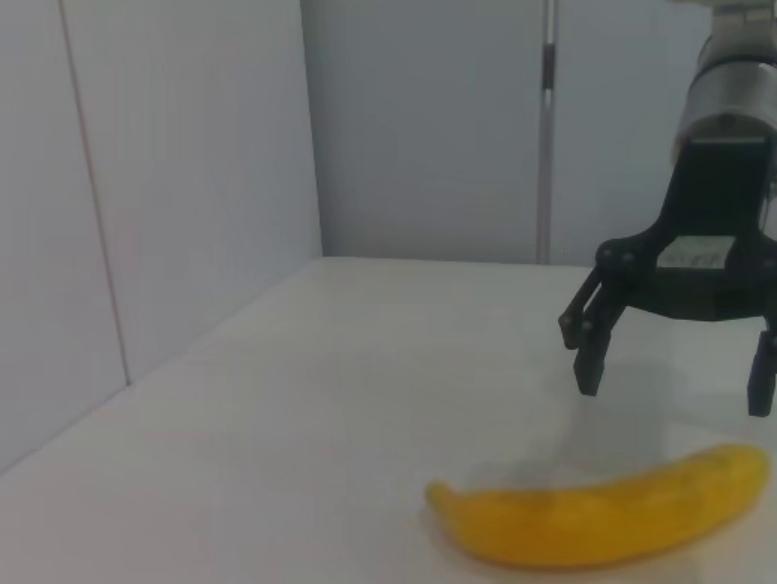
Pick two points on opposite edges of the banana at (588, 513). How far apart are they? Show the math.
Real size ≈ 16.2 cm
Edges: (446, 532), (761, 492)
Apparent size = √((761 - 446)² + (532 - 492)²) = 318 px
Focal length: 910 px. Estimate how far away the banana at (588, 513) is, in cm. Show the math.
Distance from the camera = focal length × real size / apparent size = 910 × 16.2 / 318 = 46.4 cm
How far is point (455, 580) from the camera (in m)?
0.434
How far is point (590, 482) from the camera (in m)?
0.505
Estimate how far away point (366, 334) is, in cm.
74.7
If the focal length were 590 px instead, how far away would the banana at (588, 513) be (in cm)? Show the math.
Distance from the camera = focal length × real size / apparent size = 590 × 16.2 / 318 = 30.1 cm
